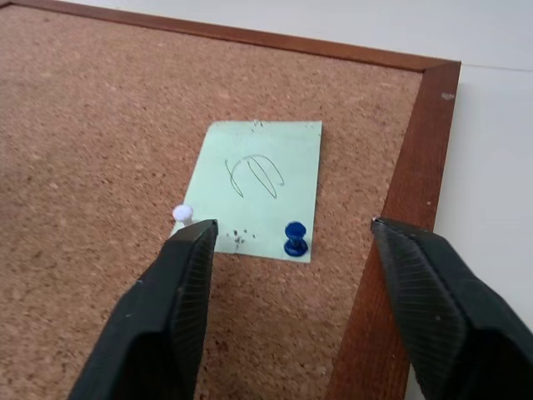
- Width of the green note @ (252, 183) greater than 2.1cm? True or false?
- True
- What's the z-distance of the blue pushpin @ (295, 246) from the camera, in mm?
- 110mm
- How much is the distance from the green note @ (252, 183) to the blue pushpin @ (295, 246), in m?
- 0.034m
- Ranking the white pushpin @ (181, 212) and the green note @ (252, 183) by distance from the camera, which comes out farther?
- The green note
